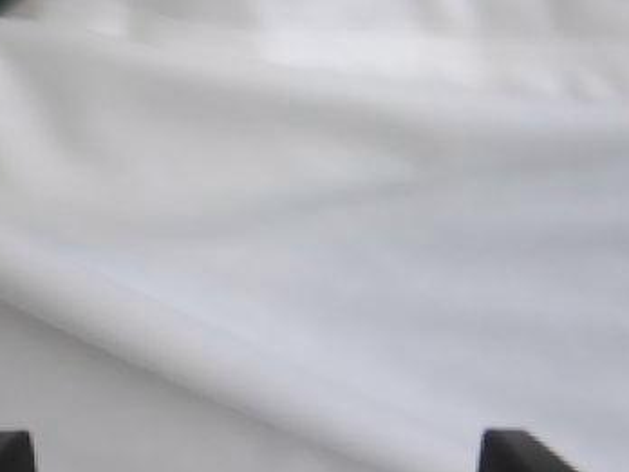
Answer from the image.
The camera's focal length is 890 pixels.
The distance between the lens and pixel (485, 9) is 26.4cm.
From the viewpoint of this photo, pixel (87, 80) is 25.4cm away.
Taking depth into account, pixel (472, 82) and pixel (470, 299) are 6.3cm apart.
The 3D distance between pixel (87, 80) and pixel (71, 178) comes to 2.8cm.
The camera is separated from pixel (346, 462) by 26.2cm.
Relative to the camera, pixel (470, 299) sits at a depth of 26.3cm.
